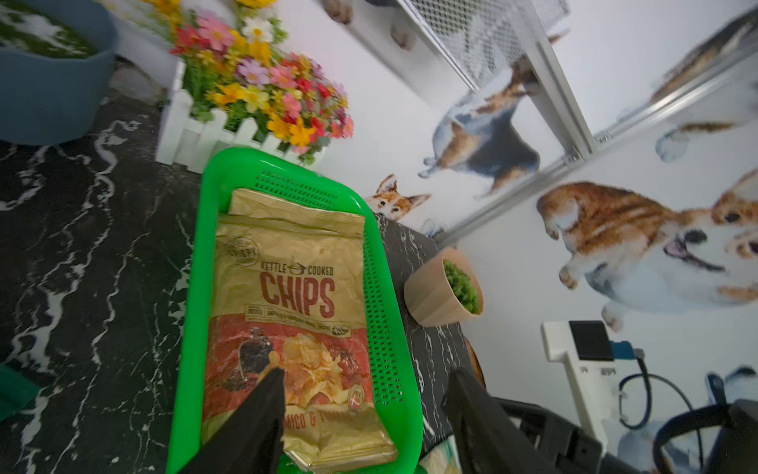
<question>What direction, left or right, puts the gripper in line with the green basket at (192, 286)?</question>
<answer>left</answer>
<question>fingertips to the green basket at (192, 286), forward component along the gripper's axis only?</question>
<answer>approx. 127 millimeters</answer>
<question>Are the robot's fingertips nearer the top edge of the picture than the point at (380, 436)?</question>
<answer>yes</answer>
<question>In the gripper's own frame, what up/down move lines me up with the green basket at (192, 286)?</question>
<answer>down by 59 millimeters</answer>
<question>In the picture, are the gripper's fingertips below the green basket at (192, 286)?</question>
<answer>yes</answer>
